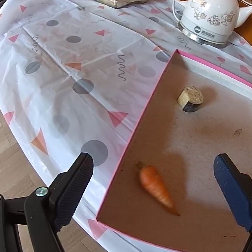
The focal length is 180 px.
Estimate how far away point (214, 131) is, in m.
0.24
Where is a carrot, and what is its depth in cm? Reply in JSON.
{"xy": [155, 185], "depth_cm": 15.6}
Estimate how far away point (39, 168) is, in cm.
17.5
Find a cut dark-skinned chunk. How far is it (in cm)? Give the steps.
Pixel: (190, 98)
Edge pixels: (183, 111), (197, 88)
Size in pixels = sqrt((197 - 183)^2 + (111 - 88)^2) = 27 px
Physical size: about 3.8 cm
Depth = focal length * physical size / size in pixels = 180 * 3.8 / 27 = 25.3 cm
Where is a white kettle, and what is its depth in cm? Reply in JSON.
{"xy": [209, 13], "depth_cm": 37.6}
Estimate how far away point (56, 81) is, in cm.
22.7
